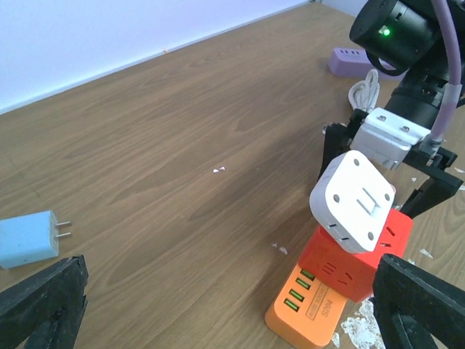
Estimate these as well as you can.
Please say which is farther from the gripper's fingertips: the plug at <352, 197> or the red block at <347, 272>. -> the red block
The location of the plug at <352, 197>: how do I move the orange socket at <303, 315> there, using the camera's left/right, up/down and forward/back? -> right by 26 millimetres, then up by 95 millimetres, then back by 30 millimetres
